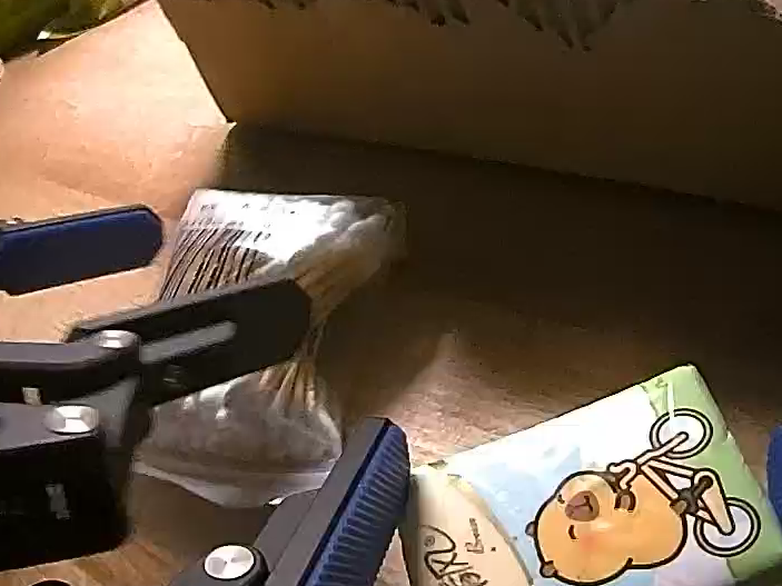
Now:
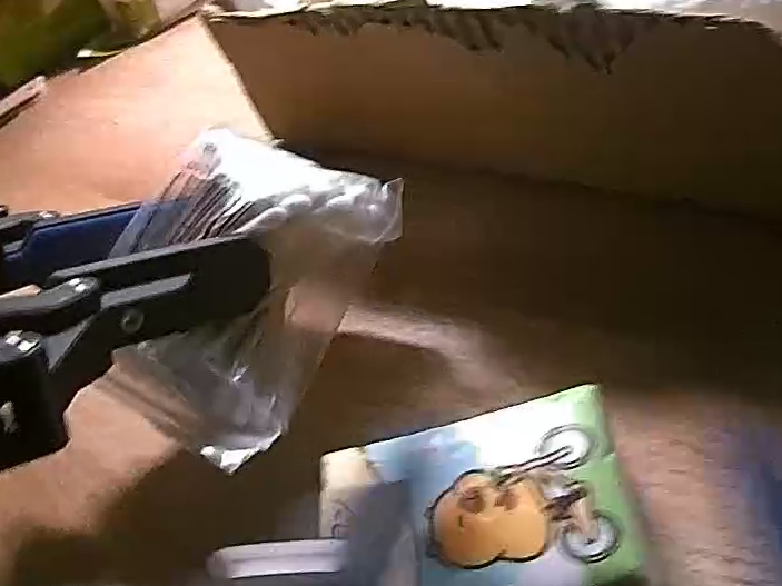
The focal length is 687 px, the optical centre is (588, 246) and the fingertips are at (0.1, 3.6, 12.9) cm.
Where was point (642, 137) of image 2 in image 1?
[622, 121]
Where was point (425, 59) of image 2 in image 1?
[388, 35]
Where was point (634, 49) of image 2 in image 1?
[614, 23]
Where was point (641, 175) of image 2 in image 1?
[621, 163]
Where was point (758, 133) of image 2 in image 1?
[748, 117]
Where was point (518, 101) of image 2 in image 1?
[489, 80]
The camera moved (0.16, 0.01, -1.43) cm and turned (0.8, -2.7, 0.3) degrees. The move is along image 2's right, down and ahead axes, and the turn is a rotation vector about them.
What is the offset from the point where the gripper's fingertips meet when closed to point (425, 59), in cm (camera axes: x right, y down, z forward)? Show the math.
Match in image 1: (388, 35)
Lens distortion: too large to triangulate
Estimated depth ≈ 18.5 cm
Right of the camera ≈ -4.6 cm
Down from the camera ≈ -5.3 cm
Offset = (right, down, depth) − fingertips = (-4.6, -5.3, 18.5) − (0.1, 3.6, 12.9) = (-4.7, -8.9, 5.6) cm
Between the fingers? no
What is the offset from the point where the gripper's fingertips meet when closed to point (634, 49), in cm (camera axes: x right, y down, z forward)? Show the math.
Match in image 1: (614, 23)
Lens distortion: too large to triangulate
Estimated depth ≈ 15.9 cm
Right of the camera = (x − centre x) × depth / focal length = (634 − 588) × 15.9 / 687 = 1.1 cm
Down from the camera = (y − centre y) × depth / focal length = (49 − 246) × 15.9 / 687 = -4.6 cm
Offset = (right, down, depth) − fingertips = (1.1, -4.6, 15.9) − (0.1, 3.6, 12.9) = (1.0, -8.2, 3.0) cm
Between the fingers? no
